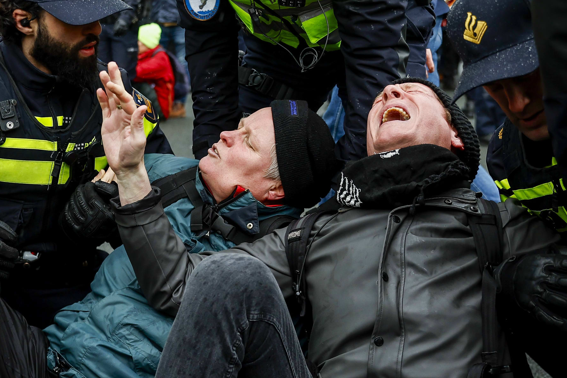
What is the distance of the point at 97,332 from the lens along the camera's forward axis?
7.66ft

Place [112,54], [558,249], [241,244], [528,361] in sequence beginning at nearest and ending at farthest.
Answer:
[558,249] → [241,244] → [528,361] → [112,54]

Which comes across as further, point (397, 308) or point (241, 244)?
point (241, 244)

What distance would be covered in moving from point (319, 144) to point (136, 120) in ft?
1.88

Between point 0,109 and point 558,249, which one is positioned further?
point 0,109

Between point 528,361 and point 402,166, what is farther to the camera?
point 528,361

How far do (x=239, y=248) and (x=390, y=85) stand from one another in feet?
2.20

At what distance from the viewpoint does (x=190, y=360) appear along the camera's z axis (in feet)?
5.63

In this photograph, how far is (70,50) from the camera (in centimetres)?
274

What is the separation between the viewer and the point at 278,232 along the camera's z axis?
7.69 feet

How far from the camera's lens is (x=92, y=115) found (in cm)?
282

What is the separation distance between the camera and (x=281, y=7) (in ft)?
9.59

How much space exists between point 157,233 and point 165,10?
706 centimetres

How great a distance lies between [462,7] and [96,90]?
1.18 m

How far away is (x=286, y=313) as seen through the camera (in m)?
1.79

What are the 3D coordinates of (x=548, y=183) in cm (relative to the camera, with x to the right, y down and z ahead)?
(68, -1, 218)

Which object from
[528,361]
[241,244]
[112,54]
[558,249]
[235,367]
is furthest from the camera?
[112,54]

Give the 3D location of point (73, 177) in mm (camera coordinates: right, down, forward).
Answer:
(-695, -37, 2758)

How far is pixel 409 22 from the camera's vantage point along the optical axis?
3.37m

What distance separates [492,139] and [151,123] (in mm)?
1132

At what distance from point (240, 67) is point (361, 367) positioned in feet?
5.46

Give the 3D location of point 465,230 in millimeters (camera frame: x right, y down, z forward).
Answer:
(455, 105, 2127)

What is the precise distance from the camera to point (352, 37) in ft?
9.21
